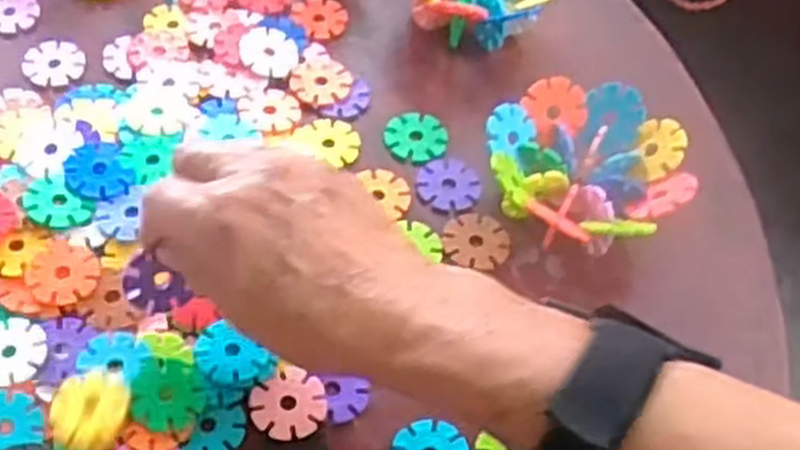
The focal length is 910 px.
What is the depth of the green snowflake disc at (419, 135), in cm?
46.3
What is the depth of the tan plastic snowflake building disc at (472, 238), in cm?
42.9
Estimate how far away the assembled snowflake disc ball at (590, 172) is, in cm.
42.6
